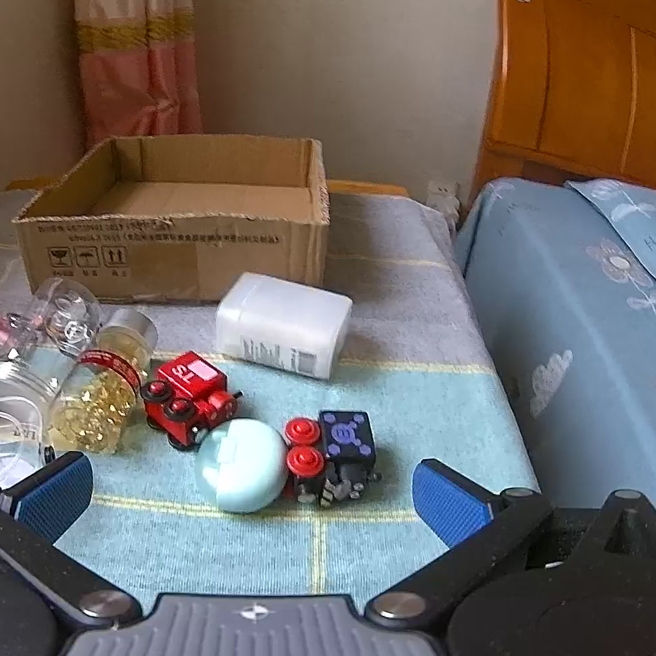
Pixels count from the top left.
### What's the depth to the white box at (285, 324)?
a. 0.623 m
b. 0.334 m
b

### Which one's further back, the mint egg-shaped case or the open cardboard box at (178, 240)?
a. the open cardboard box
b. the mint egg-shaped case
a

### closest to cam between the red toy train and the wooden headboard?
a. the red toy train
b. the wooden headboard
a

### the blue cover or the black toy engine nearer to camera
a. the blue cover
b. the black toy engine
b

